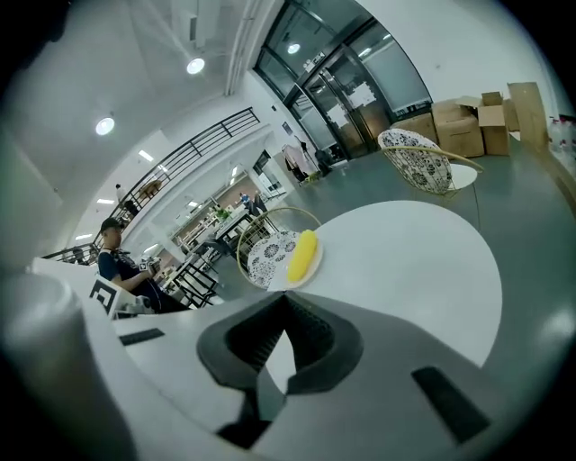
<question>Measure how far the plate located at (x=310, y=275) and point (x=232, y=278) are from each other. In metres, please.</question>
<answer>around 2.473 metres</answer>
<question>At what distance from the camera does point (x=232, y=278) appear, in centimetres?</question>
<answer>around 237.7 centimetres</answer>
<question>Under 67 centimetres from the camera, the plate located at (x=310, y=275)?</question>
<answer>yes</answer>
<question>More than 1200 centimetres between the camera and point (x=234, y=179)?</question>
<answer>no</answer>
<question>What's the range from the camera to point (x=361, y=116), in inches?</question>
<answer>around 95.0 inches</answer>
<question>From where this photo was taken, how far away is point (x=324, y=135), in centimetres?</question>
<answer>around 351.7 centimetres</answer>
